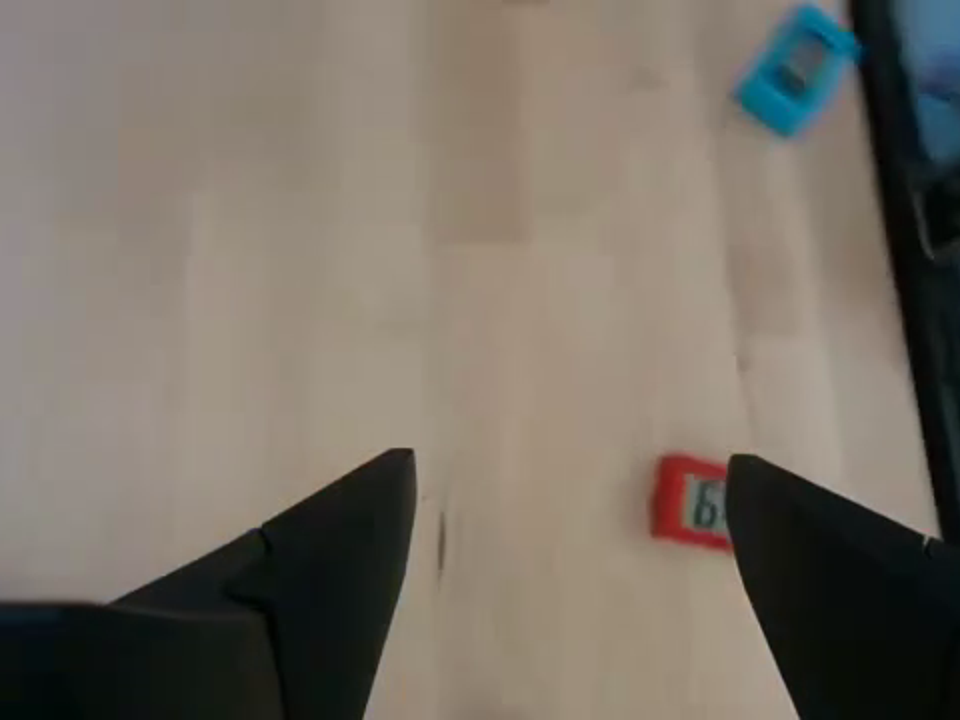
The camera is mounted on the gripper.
Input: Compared with the spot now at the image centre, does the red clock slip out of the picture later or earlier when the camera turns left?
Output: earlier
Input: Would a small move of the gripper to the camera's right take it farther from the small blue block at pixel (789,87)?
Output: no
Input: To grab the small blue block at pixel (789,87), should the gripper head left or right in the camera's view?
Output: right
Input: Which of the red clock or the small blue block at pixel (789,87) survives longer if the picture is cropped upward from its bottom?
Output: the small blue block
Input: Between saying the red clock is on the photo's right and saying it is on the photo's left, which is the mistake, the first or the second?
Output: the second
